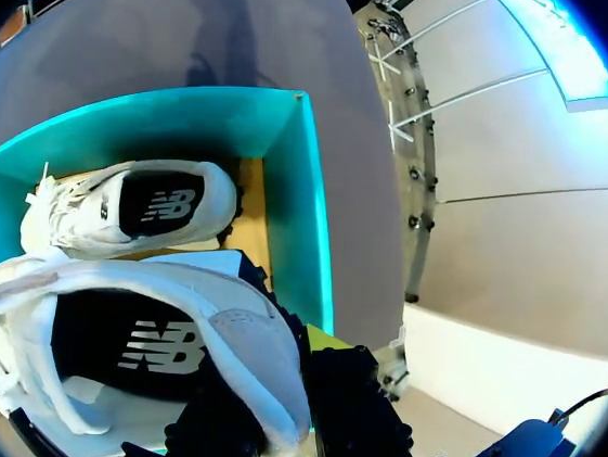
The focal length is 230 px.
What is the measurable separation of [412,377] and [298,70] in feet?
6.07

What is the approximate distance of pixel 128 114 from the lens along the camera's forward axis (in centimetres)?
12.2

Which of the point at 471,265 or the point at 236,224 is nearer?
the point at 236,224

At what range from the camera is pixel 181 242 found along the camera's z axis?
16.6cm

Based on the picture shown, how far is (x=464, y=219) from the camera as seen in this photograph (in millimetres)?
1154

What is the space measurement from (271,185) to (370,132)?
21.7 centimetres

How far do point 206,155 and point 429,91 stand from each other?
2006 millimetres

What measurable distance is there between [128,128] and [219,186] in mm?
109

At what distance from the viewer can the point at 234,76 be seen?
10.76 inches

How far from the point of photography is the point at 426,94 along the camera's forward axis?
1500mm

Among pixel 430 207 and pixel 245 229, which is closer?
pixel 245 229

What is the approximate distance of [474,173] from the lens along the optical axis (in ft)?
3.65

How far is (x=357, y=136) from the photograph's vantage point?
34.8 cm

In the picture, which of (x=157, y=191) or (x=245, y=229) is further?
(x=245, y=229)

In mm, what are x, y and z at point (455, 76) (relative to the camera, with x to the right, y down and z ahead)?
(1178, -1164, 1170)

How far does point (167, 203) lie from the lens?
0.20m

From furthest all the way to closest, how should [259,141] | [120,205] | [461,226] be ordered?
[461,226]
[259,141]
[120,205]

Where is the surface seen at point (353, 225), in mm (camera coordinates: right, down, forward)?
(75, -5, 339)

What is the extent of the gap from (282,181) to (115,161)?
0.664 feet

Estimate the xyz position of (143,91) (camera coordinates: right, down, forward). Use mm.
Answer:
(-221, -198, 221)

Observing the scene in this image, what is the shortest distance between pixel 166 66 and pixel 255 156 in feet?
0.70

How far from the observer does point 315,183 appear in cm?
15.9

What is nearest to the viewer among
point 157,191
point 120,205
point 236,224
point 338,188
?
point 120,205
